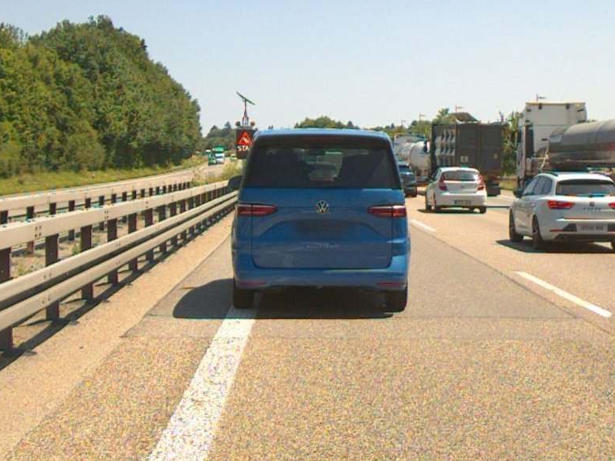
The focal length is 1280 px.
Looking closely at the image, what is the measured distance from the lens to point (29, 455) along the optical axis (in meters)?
6.84

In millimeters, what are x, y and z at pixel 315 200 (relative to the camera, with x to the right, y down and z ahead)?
(87, -290, 12768)

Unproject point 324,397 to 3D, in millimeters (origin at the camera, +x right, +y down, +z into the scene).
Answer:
(116, 1057, 8606)

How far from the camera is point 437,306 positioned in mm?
13898

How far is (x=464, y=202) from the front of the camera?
42.1 m

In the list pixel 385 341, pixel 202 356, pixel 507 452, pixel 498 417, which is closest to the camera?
pixel 507 452

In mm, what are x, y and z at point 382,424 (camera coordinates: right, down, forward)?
(444, 1100, 7669)

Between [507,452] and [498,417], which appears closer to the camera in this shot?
[507,452]

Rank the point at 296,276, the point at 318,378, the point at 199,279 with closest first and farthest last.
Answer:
the point at 318,378
the point at 296,276
the point at 199,279

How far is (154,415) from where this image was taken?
7921 millimetres

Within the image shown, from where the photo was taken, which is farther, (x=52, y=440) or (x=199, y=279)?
(x=199, y=279)

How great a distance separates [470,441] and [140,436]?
1.86 m

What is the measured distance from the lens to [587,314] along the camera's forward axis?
43.5 ft

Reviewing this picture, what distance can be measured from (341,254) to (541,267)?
24.8 feet

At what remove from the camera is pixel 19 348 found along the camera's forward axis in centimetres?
1033

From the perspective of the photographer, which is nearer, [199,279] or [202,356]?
[202,356]

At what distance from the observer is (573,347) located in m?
10.9

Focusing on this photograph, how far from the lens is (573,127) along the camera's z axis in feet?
141

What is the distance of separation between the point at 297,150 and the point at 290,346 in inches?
106

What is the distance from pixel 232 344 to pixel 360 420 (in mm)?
3372

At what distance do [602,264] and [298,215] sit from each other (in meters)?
8.68

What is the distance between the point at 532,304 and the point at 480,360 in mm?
4247

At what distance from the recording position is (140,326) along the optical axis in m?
12.2
